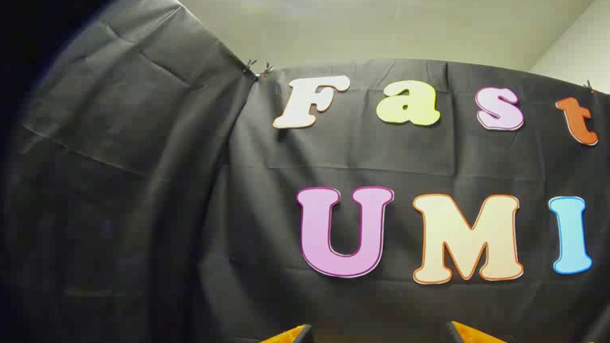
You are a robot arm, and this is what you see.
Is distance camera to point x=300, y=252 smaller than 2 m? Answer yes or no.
Yes.
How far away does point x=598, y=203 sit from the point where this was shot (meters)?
~0.433 m.
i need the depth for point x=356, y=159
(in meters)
~0.825 m.
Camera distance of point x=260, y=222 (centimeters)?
~85.3 cm.
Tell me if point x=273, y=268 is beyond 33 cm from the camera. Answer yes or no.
Yes.
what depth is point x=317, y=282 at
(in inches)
~27.9 in.
